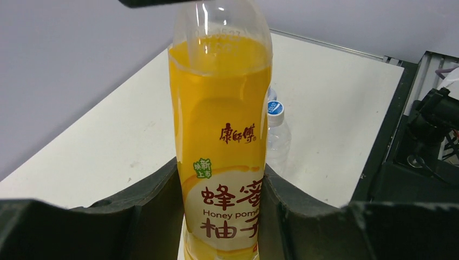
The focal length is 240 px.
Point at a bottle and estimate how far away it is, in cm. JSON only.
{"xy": [220, 49], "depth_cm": 7.9}
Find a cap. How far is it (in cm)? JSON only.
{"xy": [274, 105], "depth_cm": 33.3}
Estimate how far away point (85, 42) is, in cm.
60.6
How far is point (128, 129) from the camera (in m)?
0.618
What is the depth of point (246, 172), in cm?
9.5
